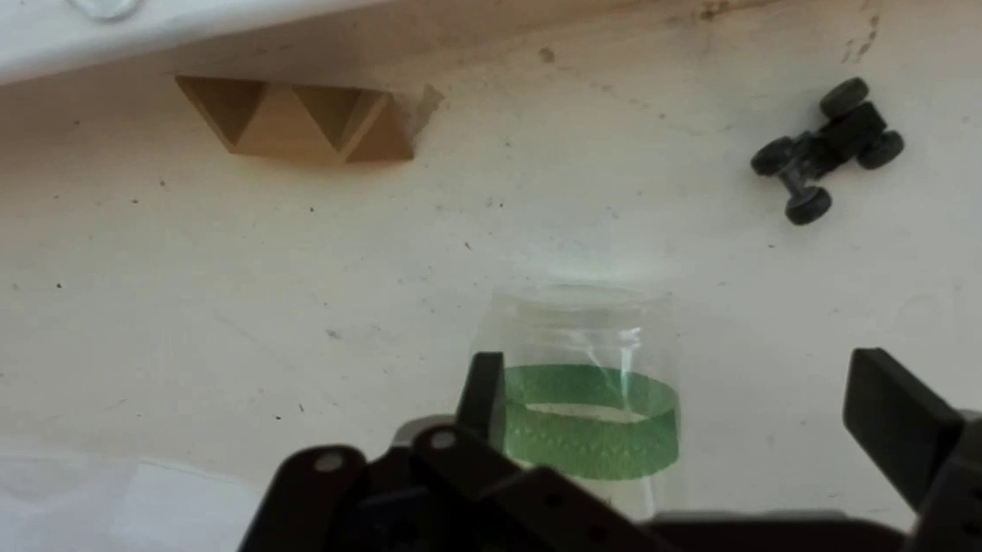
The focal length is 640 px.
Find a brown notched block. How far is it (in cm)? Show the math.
Position in the image: (305, 122)
Edge pixels: (200, 114), (403, 130)
Span in pixels = √((403 − 200)² + (130 − 114)²) = 204 px
Physical span ≈ 5.8 cm
Distance from the camera = focal length × physical span / span in pixels = 640 × 5.8 / 204 = 18.2 cm
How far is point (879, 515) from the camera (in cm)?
23.0
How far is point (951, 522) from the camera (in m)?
0.085
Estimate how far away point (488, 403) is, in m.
0.129
